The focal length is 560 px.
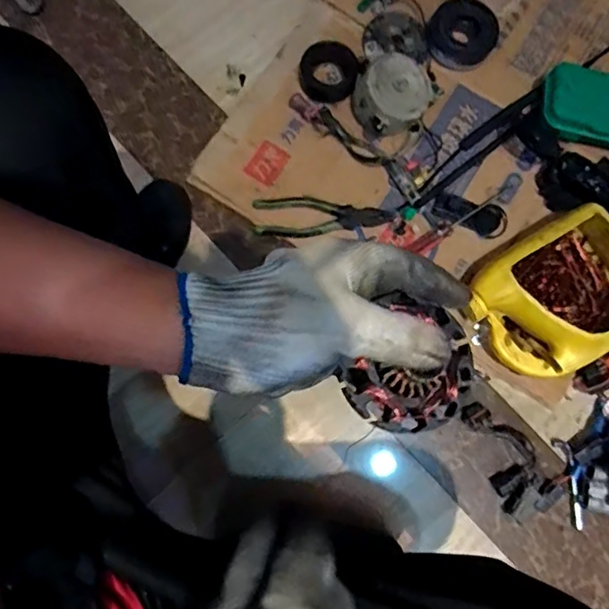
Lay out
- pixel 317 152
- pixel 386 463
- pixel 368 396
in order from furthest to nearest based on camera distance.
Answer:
pixel 317 152
pixel 386 463
pixel 368 396

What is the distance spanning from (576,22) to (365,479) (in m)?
0.823

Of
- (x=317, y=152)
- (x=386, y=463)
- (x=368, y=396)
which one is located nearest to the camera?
(x=368, y=396)

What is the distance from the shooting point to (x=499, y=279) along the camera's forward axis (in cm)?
74.2

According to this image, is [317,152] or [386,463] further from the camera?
[317,152]

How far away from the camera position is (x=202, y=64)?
891 mm

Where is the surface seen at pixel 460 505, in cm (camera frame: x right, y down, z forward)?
(21.4, 27.6, 77.3)

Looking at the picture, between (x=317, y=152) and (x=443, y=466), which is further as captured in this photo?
(x=317, y=152)

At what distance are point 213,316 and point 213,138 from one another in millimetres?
626

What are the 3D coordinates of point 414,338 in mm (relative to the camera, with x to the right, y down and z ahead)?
(54, 17, 279)

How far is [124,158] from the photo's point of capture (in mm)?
842

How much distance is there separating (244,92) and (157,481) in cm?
59.2

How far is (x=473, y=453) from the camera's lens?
30.78 inches

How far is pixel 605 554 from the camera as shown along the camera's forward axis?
76.6 centimetres

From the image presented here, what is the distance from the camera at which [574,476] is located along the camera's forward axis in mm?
772

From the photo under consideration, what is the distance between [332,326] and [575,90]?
0.768 m

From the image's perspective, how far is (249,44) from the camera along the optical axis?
892 mm

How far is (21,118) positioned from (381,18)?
711 mm

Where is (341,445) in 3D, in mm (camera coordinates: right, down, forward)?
(51, 195, 778)

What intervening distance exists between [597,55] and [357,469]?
774 mm

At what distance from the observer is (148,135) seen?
0.835 meters

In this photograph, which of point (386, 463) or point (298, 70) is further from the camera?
point (298, 70)

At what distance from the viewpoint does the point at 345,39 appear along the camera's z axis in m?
0.900
